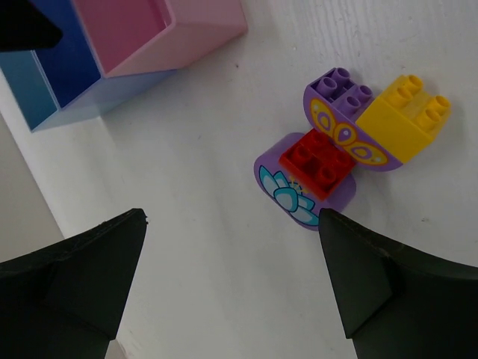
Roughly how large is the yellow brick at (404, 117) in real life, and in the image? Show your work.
Physical size ≈ 3.4 cm
Edges: (382, 145), (426, 93)
Apparent size = sqrt((426 - 382)^2 + (145 - 93)^2) = 68 px
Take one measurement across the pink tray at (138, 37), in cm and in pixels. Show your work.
Physical size ≈ 9.2 cm
Edges: (89, 38), (232, 38)
Apparent size = 232 - 89 = 143 px
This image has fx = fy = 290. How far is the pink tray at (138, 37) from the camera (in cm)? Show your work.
Depth = focal length * physical size / apparent size = 290 * 9.2 / 143 = 18.7 cm
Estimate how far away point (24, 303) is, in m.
0.07
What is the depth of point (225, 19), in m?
0.18
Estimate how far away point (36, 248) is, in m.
0.51
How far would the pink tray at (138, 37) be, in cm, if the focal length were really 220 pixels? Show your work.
Depth = focal length * physical size / apparent size = 220 * 9.2 / 143 = 14.2 cm
